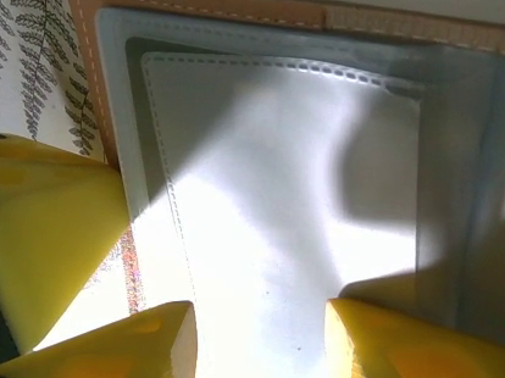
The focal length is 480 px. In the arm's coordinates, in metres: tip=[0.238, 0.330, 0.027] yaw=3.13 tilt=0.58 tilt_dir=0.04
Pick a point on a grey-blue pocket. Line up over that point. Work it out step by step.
Grey-blue pocket: pixel (279, 178)
Where the gripper would land: (285, 294)
Gap right in the picture ≈ -0.001 m
Gap up in the picture ≈ 0.028 m
Picture right, in the arm's axes = (cos(yaw), sin(yaw)) = (cos(3.13), sin(3.13)) = (-1.000, 0.012)
Picture up, in the arm's axes = (-sin(yaw), cos(yaw)) = (-0.012, -1.000)
Move = gap right × picture right + gap up × picture up = -0.001 × (-1.000, 0.012) + 0.028 × (-0.012, -1.000) = (0.001, -0.028) m
New position = tip + move = (0.238, 0.330) + (0.001, -0.028) = (0.239, 0.302) m
Length of the move = √(0.001² + (-0.028)²) = 0.028 m
Already lined up (within 0.02 m)? 0.028 ≥ 0.02, so no
